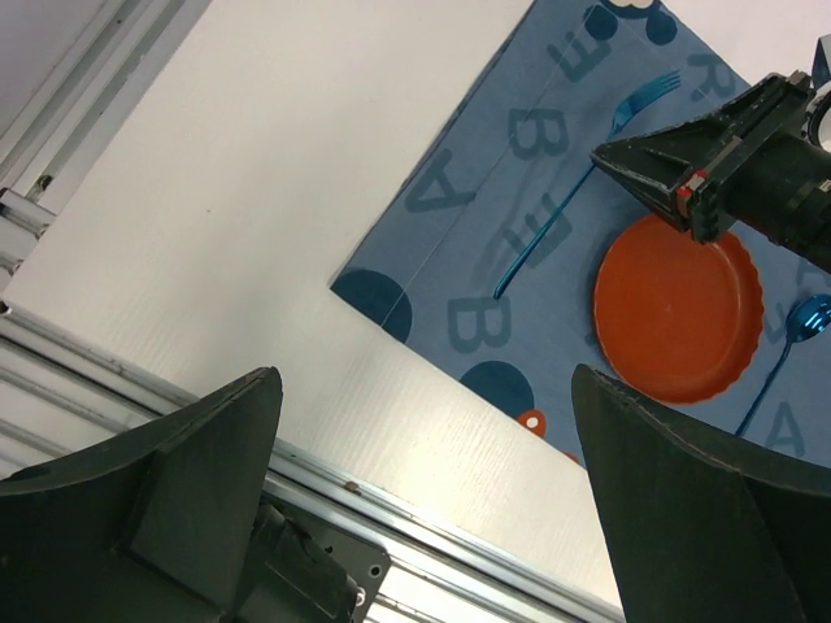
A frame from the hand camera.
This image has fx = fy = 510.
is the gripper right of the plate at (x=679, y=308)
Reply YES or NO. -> NO
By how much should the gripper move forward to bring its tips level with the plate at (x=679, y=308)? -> Looks like 225 mm.
